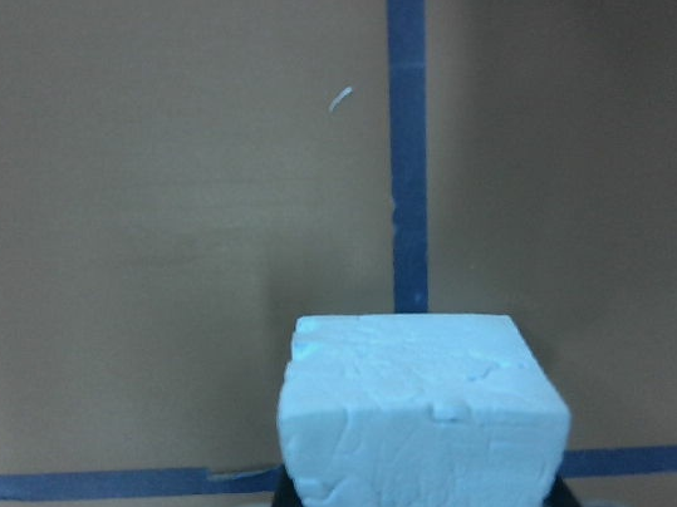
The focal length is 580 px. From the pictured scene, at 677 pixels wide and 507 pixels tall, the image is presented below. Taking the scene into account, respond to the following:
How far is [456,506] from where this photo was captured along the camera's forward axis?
0.12m

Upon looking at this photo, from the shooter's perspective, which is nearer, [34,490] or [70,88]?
[70,88]

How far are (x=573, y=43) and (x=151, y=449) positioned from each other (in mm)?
171

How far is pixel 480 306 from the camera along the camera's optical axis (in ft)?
0.56

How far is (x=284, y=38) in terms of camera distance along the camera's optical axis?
6.07 inches

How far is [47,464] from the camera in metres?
0.19

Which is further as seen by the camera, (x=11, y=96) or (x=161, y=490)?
(x=161, y=490)

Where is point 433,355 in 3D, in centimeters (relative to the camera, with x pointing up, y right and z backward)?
(-2.4, 2.3, -13.8)

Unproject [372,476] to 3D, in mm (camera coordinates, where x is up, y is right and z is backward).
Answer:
(-45, 7, -118)

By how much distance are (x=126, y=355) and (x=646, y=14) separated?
174mm

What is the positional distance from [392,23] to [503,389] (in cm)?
9.6

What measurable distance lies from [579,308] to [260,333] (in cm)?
9.5

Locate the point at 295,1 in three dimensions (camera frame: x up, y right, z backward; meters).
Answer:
(0.065, -0.011, -0.152)

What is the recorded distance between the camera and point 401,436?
0.12m

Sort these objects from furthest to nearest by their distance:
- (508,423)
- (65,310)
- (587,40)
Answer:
(65,310) > (587,40) > (508,423)

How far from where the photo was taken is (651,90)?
0.15 metres

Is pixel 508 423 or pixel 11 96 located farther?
pixel 11 96

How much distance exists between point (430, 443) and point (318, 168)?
80 millimetres

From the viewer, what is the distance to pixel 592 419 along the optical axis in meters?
0.18

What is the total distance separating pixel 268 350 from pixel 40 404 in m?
0.07

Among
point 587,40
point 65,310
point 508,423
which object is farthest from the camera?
point 65,310

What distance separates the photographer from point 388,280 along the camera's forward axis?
169mm

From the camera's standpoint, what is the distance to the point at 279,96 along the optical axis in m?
0.16
